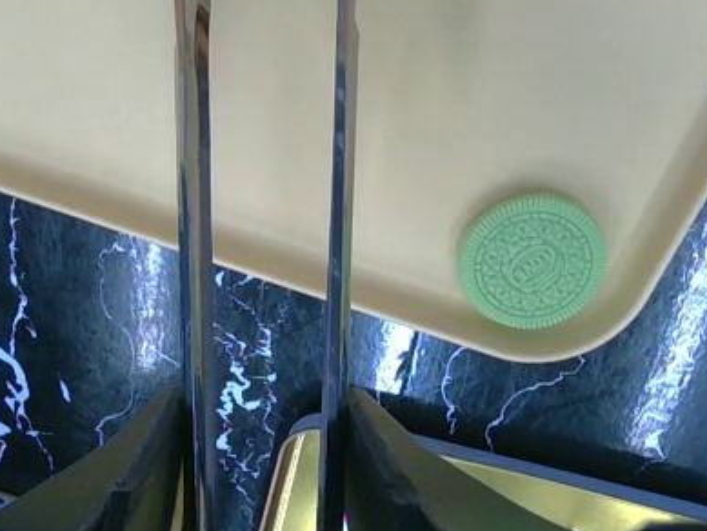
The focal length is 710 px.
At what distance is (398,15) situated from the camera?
0.701 feet

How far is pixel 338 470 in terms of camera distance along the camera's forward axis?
135mm

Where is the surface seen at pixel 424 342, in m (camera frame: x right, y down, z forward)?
(0.025, 0.028, 0.256)

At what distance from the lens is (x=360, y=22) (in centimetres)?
21.5

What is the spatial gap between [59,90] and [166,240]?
60mm

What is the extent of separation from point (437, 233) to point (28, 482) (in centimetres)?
20.7

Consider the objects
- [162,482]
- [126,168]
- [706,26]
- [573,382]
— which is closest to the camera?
[162,482]

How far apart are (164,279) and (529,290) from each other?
125mm

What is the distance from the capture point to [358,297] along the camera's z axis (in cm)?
24.0

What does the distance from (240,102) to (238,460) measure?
0.142m

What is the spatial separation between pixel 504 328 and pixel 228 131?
4.36 inches

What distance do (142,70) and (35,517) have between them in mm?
174

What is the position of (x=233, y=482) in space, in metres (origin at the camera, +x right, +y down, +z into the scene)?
(-0.049, 0.090, 0.285)

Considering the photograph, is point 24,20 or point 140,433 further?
point 24,20

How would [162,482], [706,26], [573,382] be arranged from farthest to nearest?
1. [573,382]
2. [706,26]
3. [162,482]

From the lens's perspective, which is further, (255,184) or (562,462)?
(562,462)

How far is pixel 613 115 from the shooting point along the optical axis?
0.221 meters

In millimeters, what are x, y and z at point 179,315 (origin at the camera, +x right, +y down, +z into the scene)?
(-65, 18, 258)

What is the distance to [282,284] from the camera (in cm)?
23.5

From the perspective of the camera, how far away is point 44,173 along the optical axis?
0.235 m

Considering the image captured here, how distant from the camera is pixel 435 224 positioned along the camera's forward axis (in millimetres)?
236

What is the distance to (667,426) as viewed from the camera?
26.2cm
